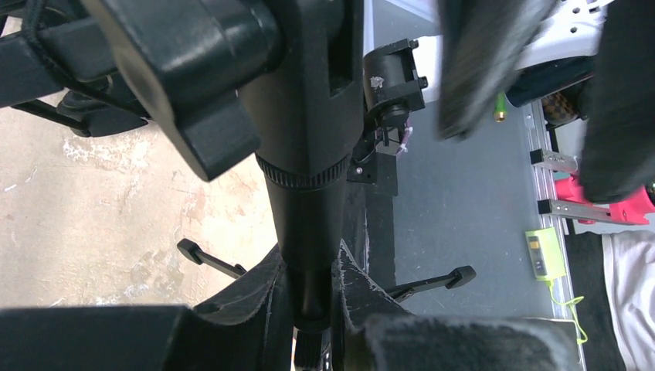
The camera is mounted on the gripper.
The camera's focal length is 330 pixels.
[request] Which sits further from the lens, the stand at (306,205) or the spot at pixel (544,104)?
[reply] The spot at pixel (544,104) is farther.
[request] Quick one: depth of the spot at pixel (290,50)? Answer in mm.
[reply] That's 51mm.
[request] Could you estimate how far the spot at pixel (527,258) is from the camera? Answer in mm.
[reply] The depth is 648mm.
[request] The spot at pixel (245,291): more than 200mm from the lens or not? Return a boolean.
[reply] False
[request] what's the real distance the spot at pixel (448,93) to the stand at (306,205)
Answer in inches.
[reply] Looks like 1.8in.
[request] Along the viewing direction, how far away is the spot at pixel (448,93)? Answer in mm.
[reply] Depth: 84mm.
